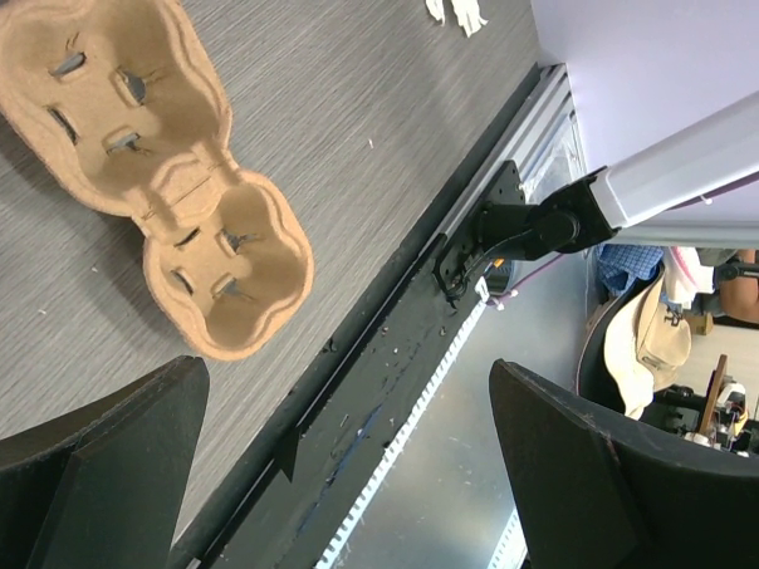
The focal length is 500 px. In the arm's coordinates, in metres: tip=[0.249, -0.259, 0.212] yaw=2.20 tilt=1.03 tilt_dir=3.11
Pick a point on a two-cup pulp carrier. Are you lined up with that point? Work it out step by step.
Two-cup pulp carrier: pixel (162, 163)
Where the gripper would land, going straight down: (105, 303)
Offset right in the image ≈ 0.019 m
Offset up in the image ≈ 0.077 m
Image right, in the arm's axes = (cos(yaw), sin(yaw)) = (cos(2.20), sin(2.20)) = (-0.589, 0.808)
Image up, in the arm's axes = (-sin(yaw), cos(yaw)) = (-0.808, -0.589)
Move = offset right * image right + offset up * image up = 0.019 * (-0.589, 0.808) + 0.077 * (-0.808, -0.589) = (-0.073, -0.030) m
New position = tip + move = (0.249, -0.259) + (-0.073, -0.030) = (0.176, -0.289) m
Length of the move = sqrt((-0.073)^2 + (-0.030)^2) = 0.079 m
Lined up (within 0.02 m)? 0.079 >= 0.02, so no
